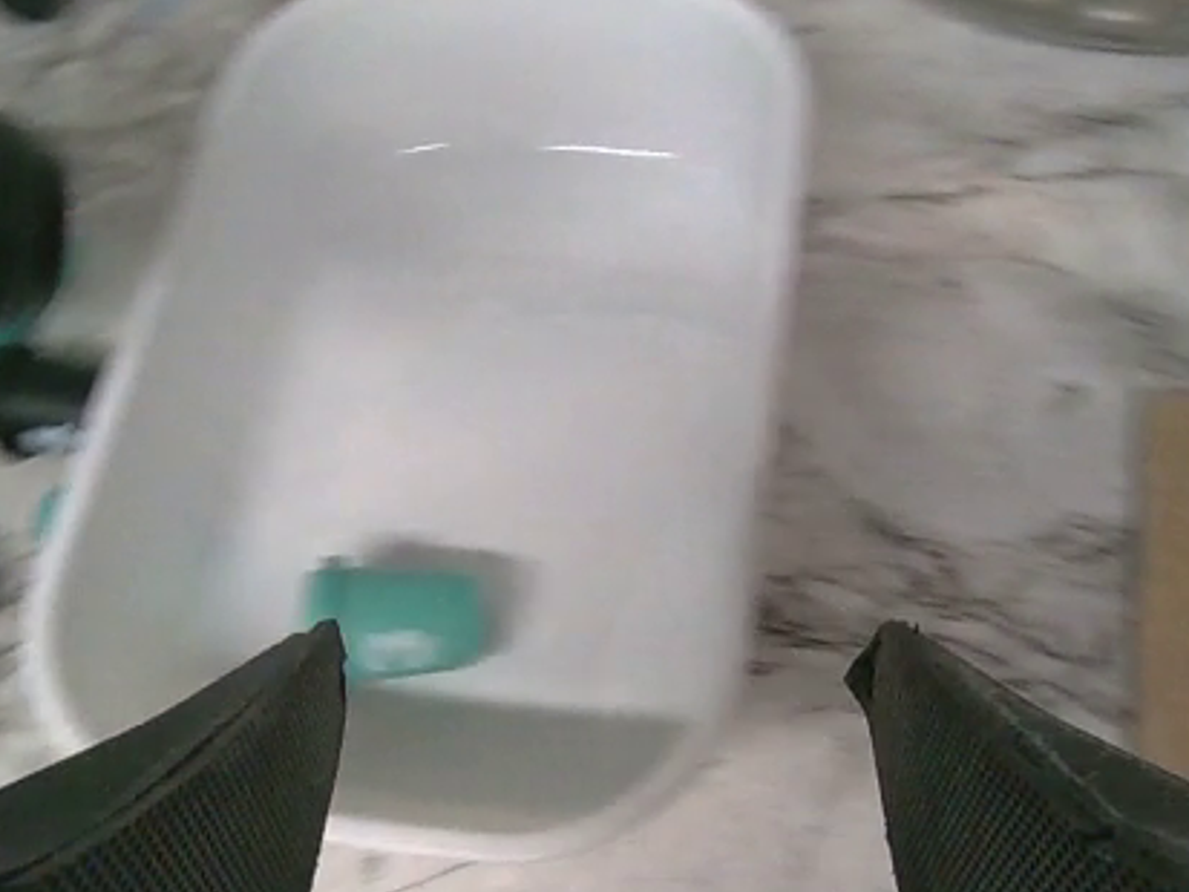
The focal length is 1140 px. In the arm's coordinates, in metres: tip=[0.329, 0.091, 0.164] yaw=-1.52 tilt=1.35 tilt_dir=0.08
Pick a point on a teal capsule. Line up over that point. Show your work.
Teal capsule: pixel (401, 614)
Spot straight below the gripper: (644, 810)
Gap right in the image ≈ -0.063 m
Gap up in the image ≈ 0.055 m
Image right, in the arm's axes = (cos(yaw), sin(yaw)) = (cos(-1.52), sin(-1.52)) = (0.051, -0.999)
Image up, in the arm's axes = (-sin(yaw), cos(yaw)) = (0.999, 0.051)
Move = gap right × image right + gap up × image up = -0.063 × (0.051, -0.999) + 0.055 × (0.999, 0.051) = (0.052, 0.066) m
New position = tip + move = (0.329, 0.091) + (0.052, 0.066) = (0.381, 0.157) m
Distance to move = √(0.052² + 0.066²) = 0.084 m
Lined up before moving (within 0.02 m)? 0.084 ≥ 0.02, so no
